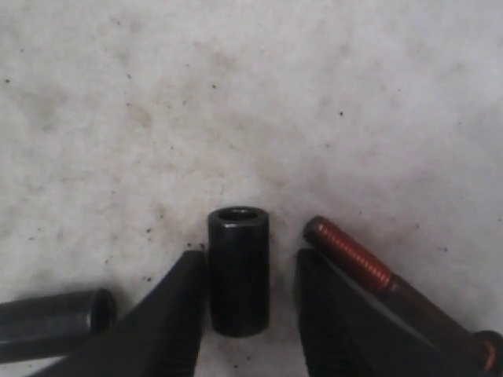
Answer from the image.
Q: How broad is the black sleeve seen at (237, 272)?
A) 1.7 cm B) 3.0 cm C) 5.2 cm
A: A
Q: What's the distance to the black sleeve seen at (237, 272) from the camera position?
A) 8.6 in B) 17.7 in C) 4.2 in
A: C
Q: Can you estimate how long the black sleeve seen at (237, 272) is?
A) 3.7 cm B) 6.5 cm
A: A
